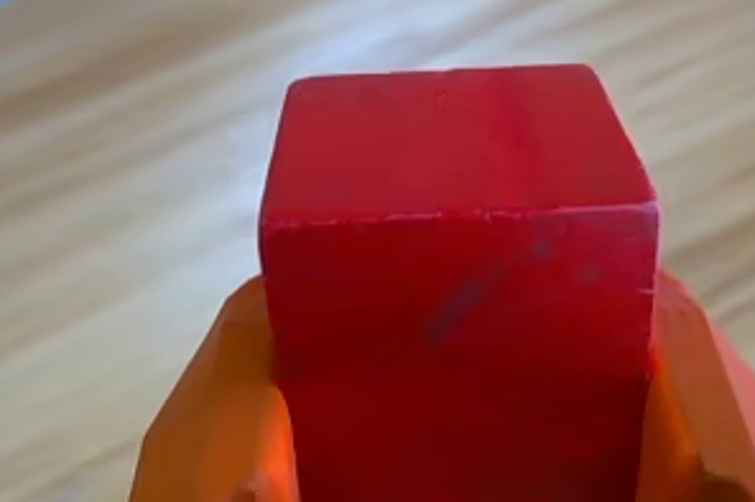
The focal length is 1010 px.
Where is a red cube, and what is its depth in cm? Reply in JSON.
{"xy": [460, 222], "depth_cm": 10.1}
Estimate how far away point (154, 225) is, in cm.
28.9
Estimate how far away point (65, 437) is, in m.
0.302
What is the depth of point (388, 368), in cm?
11.0
